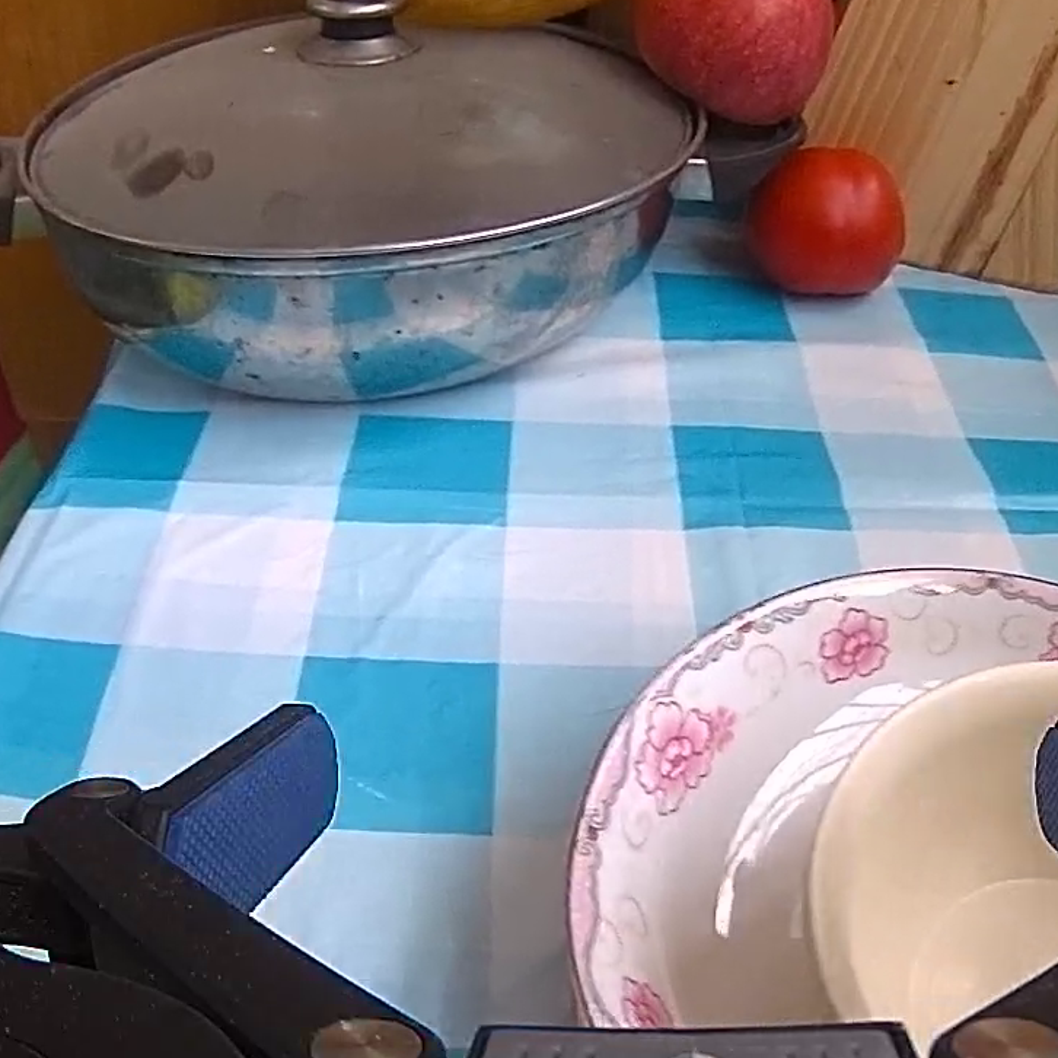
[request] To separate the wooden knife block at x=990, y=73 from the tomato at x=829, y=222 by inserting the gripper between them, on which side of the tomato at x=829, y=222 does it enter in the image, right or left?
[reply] Right
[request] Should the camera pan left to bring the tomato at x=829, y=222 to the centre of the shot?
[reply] No
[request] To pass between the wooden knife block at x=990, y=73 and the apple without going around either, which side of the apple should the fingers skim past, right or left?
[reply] Right
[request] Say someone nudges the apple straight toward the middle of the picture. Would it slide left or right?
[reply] Left
